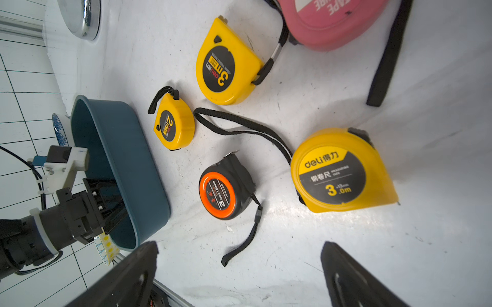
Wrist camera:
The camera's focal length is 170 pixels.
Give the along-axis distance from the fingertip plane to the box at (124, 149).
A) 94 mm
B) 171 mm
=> B
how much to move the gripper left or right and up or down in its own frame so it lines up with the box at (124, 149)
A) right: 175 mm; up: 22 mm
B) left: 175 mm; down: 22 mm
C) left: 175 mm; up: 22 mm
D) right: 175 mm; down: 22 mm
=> B
